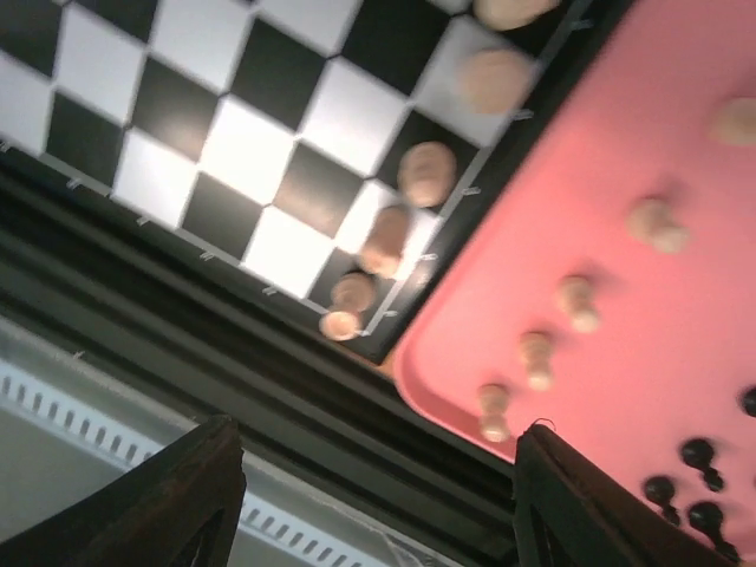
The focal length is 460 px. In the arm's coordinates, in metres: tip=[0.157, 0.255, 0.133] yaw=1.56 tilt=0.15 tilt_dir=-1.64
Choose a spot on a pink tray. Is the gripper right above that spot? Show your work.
Pink tray: at (644, 384)
Going straight down, the gripper lands at: (423, 256)
Gap right in the picture ~ 0.106 m
Gap up in the picture ~ -0.065 m
Picture right, in the arm's axes = (cos(yaw), sin(yaw)) = (cos(1.56), sin(1.56)) = (0.011, 1.000)
Picture up, in the arm's axes = (-sin(yaw), cos(yaw)) = (-1.000, 0.011)
Move = gap right * picture right + gap up * picture up = 0.106 * (0.011, 1.000) + (-0.065) * (-1.000, 0.011) = (0.066, 0.105) m
Target = tip + move = (0.157, 0.255) + (0.066, 0.105) = (0.223, 0.360) m
Distance to move = sqrt(0.066**2 + 0.105**2) = 0.124 m
Lined up (within 0.02 m)? 0.124 >= 0.02, so no
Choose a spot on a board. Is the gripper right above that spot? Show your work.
Board: at (240, 129)
Going straight down, the gripper lands at: (423, 256)
Gap right in the picture ~ -0.073 m
Gap up in the picture ~ 0.048 m
Picture right, in the arm's axes = (cos(yaw), sin(yaw)) = (cos(1.56), sin(1.56)) = (0.011, 1.000)
Picture up, in the arm's axes = (-sin(yaw), cos(yaw)) = (-1.000, 0.011)
Move = gap right * picture right + gap up * picture up = -0.073 * (0.011, 1.000) + 0.048 * (-1.000, 0.011) = (-0.049, -0.072) m
Target = tip + move = (0.157, 0.255) + (-0.049, -0.072) = (0.108, 0.183) m
Distance to move = sqrt((-0.049)**2 + (-0.072)**2) = 0.087 m
Lined up (within 0.02 m)? 0.087 >= 0.02, so no
